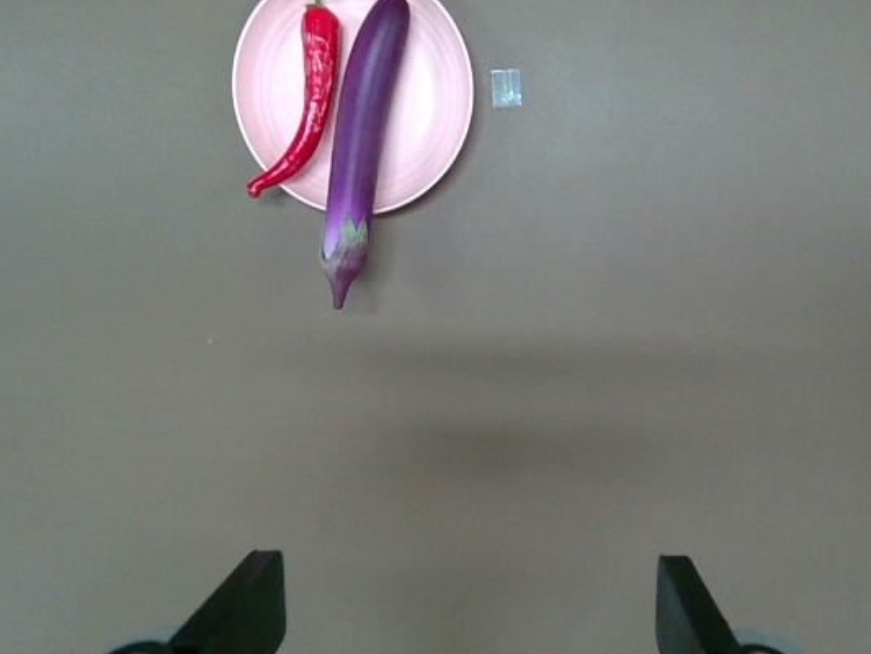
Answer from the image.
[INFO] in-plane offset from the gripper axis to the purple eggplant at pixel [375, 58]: left: 0.098 m, up: 0.242 m
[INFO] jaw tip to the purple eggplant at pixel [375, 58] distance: 0.435 m
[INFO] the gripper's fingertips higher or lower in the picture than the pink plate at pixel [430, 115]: lower
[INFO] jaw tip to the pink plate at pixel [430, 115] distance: 0.438 m
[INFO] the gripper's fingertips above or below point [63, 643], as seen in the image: above
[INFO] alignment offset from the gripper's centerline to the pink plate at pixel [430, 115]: left: 0.059 m, up: 0.206 m
